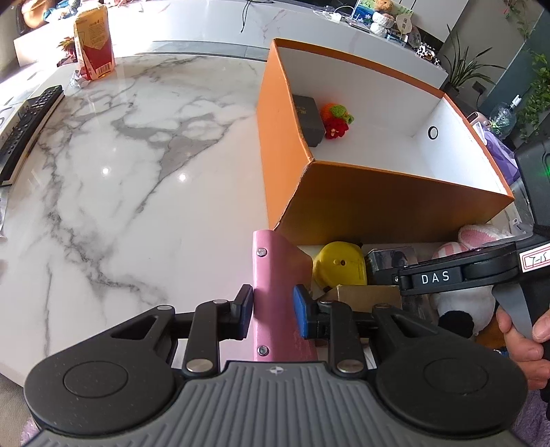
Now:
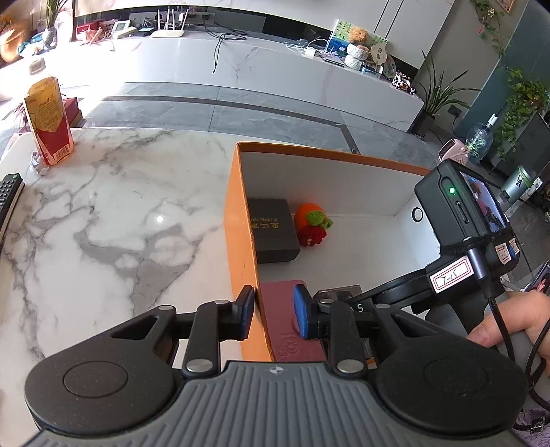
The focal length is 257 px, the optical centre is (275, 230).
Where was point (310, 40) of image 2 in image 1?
[337, 7]
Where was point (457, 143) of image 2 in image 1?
[480, 116]
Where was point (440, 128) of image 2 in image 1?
[464, 102]
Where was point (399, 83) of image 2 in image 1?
[424, 53]
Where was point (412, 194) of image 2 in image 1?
[429, 113]
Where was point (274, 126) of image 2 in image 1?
hidden
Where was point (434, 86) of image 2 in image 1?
[458, 59]
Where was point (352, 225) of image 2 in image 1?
[370, 133]
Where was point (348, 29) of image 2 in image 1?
out of view
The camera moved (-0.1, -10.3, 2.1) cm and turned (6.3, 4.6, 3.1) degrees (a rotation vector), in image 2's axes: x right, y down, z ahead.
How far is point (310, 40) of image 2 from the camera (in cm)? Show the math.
Match in image 1: (337, 7)
Lens distortion: too large to triangulate
Depth by eye ≈ 127.2 cm
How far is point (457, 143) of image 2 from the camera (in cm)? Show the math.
Match in image 1: (480, 116)
Lens distortion: too large to triangulate
Depth by eye ≈ 131.1 cm
